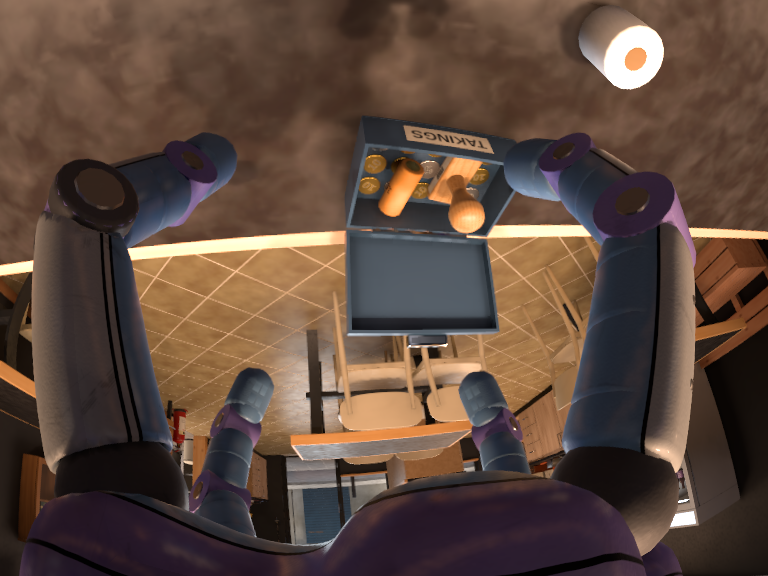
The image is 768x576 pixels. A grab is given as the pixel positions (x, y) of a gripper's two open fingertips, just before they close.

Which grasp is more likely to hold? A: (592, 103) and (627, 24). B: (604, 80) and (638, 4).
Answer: B

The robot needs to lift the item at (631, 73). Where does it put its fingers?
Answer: [[588, 75], [642, 7]]

